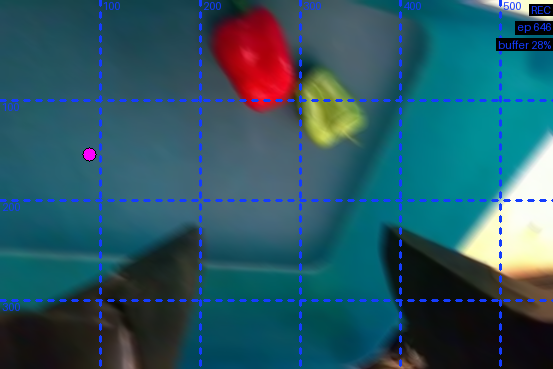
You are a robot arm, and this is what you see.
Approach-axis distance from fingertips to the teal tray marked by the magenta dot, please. 72 millimetres
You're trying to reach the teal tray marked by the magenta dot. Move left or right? left
